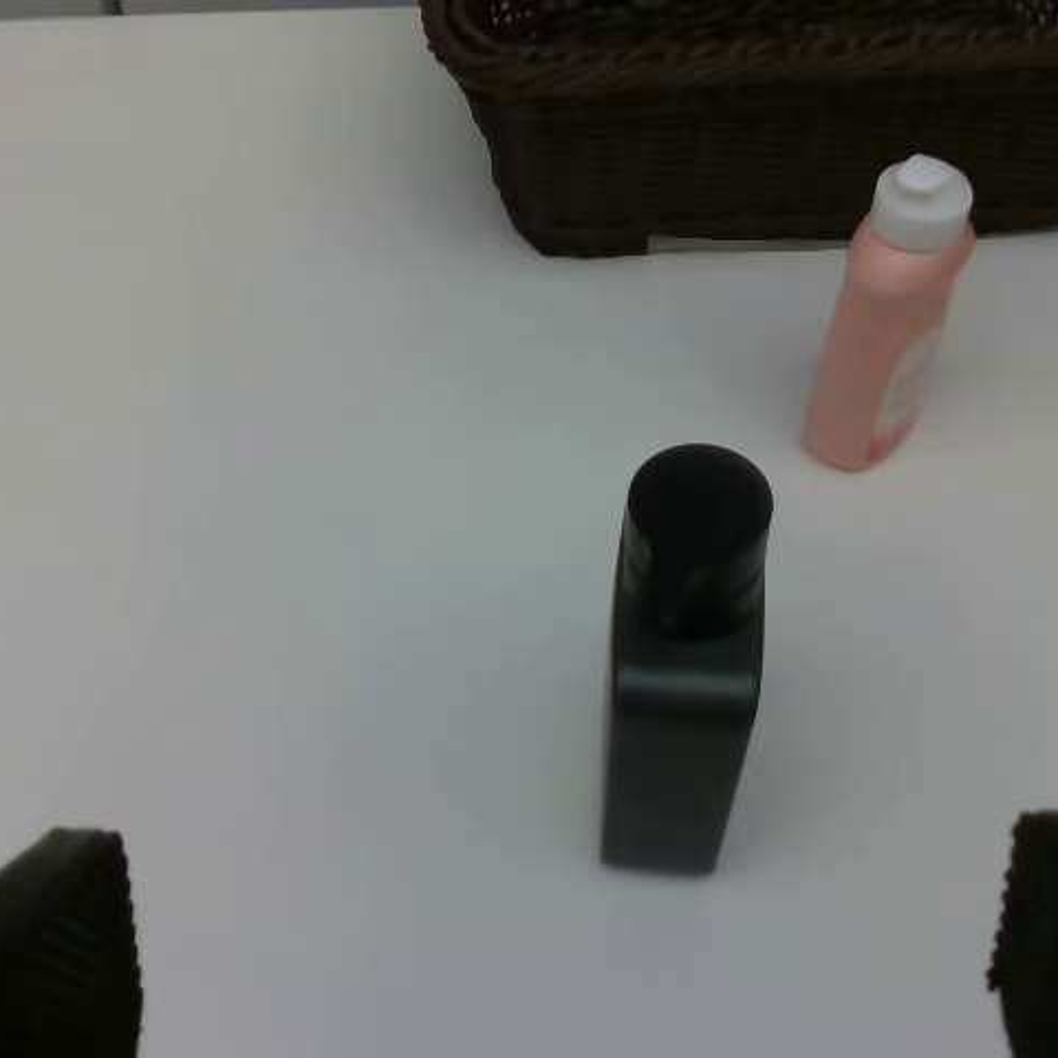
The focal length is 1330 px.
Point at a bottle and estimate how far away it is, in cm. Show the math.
Position in the image: (911, 247)
Opposite edges: (840, 298), (939, 330)
Size in pixels = sqrt((939 - 840)^2 + (330 - 298)^2) = 104 px
True size ≈ 3.1 cm
Depth = focal length * true size / size in pixels = 1330 * 3.1 / 104 = 39.6 cm
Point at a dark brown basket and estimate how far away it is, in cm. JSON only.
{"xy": [638, 120], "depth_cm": 47.0}
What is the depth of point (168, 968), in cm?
36.1
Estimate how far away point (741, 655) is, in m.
0.294
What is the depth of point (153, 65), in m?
0.617
